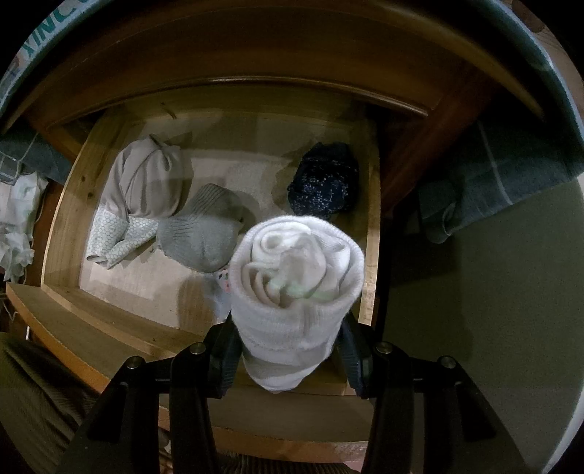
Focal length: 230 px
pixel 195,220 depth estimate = 18.3 centimetres
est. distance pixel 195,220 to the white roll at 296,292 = 14.1 centimetres
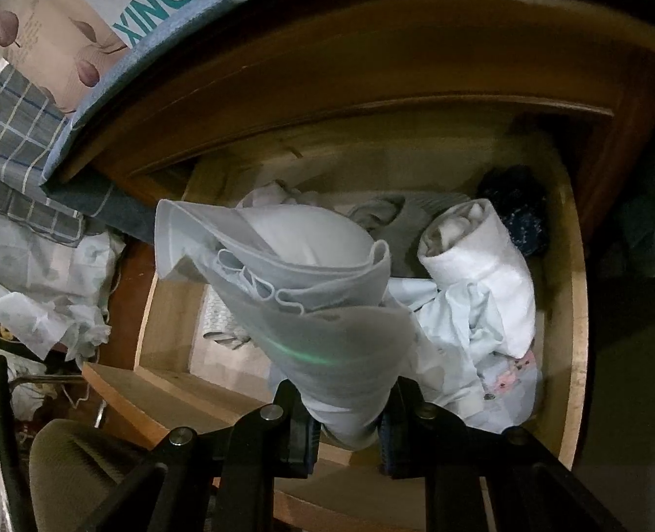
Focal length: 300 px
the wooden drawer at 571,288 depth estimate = 13.8 centimetres
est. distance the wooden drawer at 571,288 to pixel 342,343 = 16.3 centimetres
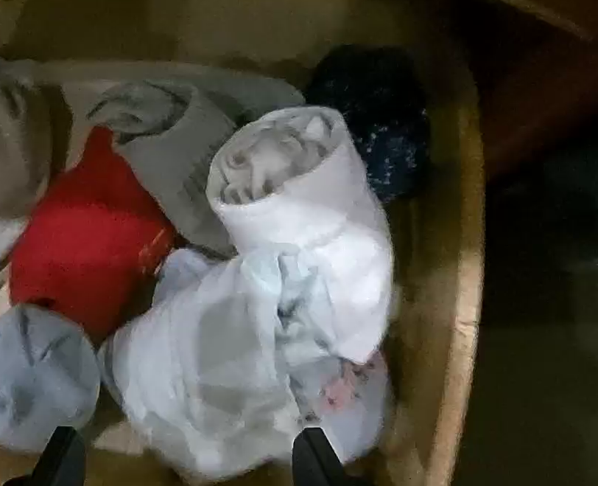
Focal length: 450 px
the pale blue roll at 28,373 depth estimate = 13.6 centimetres
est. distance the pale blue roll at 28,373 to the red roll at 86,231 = 6.5 centimetres
